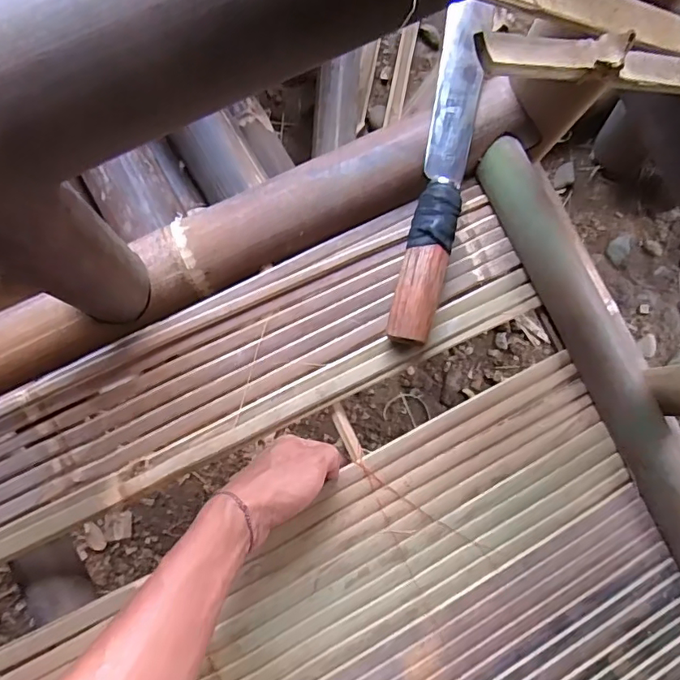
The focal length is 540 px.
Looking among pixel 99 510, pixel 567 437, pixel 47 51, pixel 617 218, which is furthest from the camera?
pixel 617 218

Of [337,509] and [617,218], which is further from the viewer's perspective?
[617,218]

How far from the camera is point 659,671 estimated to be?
1.498ft

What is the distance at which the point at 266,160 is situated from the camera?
0.675 m

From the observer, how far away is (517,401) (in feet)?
1.538

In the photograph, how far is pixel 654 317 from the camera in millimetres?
787

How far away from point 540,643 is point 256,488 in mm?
280

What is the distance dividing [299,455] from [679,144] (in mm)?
338

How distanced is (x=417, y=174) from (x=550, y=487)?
0.296m

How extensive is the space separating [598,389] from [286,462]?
0.282 m

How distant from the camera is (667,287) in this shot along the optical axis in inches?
31.28

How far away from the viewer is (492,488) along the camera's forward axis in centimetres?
45.6

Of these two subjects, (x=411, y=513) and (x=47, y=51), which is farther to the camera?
(x=411, y=513)

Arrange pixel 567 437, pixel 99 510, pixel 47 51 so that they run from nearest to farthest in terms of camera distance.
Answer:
pixel 47 51, pixel 99 510, pixel 567 437

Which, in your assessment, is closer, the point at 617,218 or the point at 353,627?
the point at 353,627

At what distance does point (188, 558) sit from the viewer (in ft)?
1.046

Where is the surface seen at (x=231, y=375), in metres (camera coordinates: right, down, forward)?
(-0.091, 0.030, 0.448)

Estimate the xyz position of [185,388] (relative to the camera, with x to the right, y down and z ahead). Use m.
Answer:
(-0.129, 0.040, 0.447)

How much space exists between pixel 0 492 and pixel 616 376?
0.515 metres

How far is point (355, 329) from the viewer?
0.461m

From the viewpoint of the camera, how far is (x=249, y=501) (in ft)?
1.175

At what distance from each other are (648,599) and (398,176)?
1.397ft

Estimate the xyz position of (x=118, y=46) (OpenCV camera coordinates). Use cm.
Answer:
(-7.6, -10.1, 18.6)
